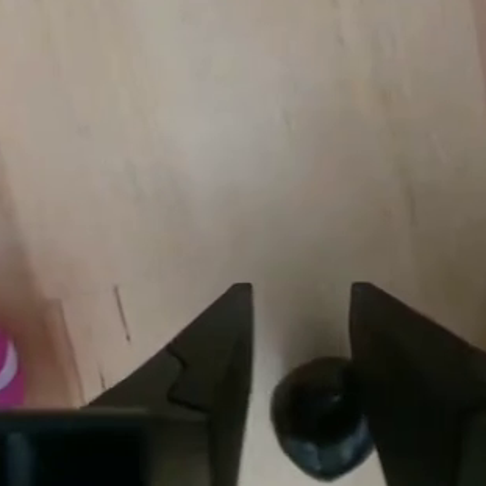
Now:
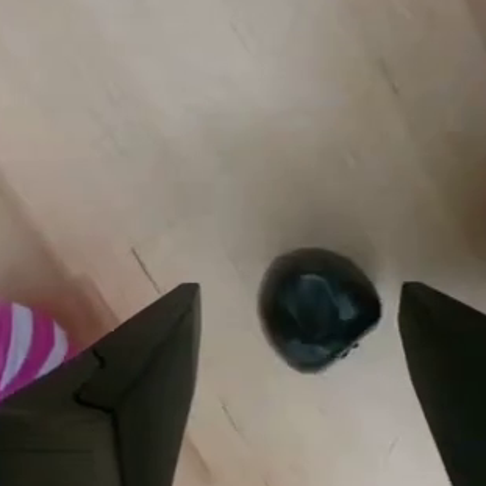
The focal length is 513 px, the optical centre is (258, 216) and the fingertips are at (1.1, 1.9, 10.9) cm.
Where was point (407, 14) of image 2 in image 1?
[442, 156]
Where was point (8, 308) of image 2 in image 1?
out of view
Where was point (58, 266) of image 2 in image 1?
[32, 284]
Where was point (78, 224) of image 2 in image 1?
[68, 248]
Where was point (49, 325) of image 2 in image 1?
[4, 344]
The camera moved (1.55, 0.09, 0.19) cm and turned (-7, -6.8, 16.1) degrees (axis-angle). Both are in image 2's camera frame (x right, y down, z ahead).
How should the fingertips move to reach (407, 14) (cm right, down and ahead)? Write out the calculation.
Same point in image 1: (442, 156)
Lens distortion: small
Corrected for the turn = (442, 156) rotated by (7, 6.8, -16.1) degrees = (484, 25)
Parallax in x = 484 − 407 = 77 px
Pixels from centre = 484 − 258 = 226 px
Depth = (focal length × move right − pixels from centre × move ahead) / parallax = (513 × 1.55 − 226 × 0.19) / 77 = (795.15 − 42.94) / 77 = 752.21 / 77 = 9.8 cm
Right of the camera = (x − centre x) × depth / focal length = (407 − 258) × 9.8 / 513 = 2.8 cm
Down from the camera = (y − centre y) × depth / focal length = (14 − 216) × 9.8 / 513 = -3.9 cm
Offset = (right, down, depth) − fingertips = (2.8, -3.9, 9.8) − (1.1, 1.9, 10.9) = (1.7, -5.8, -1.1) cm
Between the fingers? no
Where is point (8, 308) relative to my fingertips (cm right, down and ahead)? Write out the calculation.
Same point in image 1: out of view, so can't triangulate
Estimated depth ≈ 12.4 cm
Right of the camera = (x − centre x) × depth / focal length = (8 − 258) × 12.4 / 513 = -6.0 cm
Down from the camera = (y − centre y) × depth / focal length = (308 − 216) × 12.4 / 513 = 2.2 cm
Offset = (right, down, depth) − fingertips = (-6.0, 2.2, 12.4) − (1.1, 1.9, 10.9) = (-7.1, 0.3, 1.5) cm
Between the fingers? no
